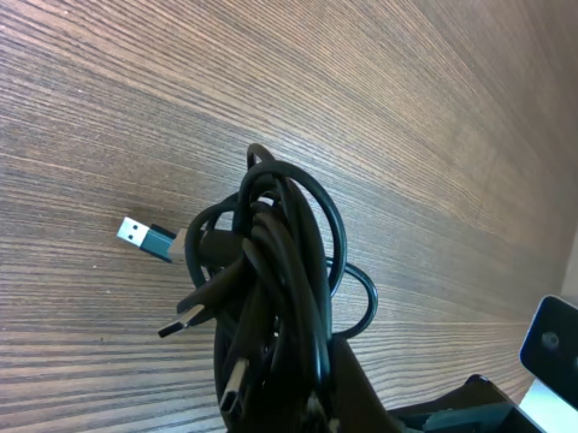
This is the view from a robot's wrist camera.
Q1. Which of the point at (x=21, y=29) and the point at (x=275, y=312) is the camera farther from?
A1. the point at (x=21, y=29)

Q2. Next, the distance between the point at (x=210, y=55) and the point at (x=86, y=45).
A2. ~6.0 cm

Q3. Find the depth of the point at (x=219, y=292).
A3. ~10.1 cm

Q4. Straight-line distance, the point at (x=219, y=292) to the point at (x=184, y=55)?
A4. ~15.2 cm

Q5. How far away from the viewer does the point at (x=86, y=45) sit?
A5. ~18.0 cm

Q6. How much distance separates the camera from the point at (x=210, y=55)?
A6. ~21.5 cm

Q7. From this vantage point, how far off is the point at (x=183, y=110)?
A7. ~21.1 cm

Q8. The point at (x=21, y=29) and the point at (x=183, y=110): distance?
A8. ~7.2 cm

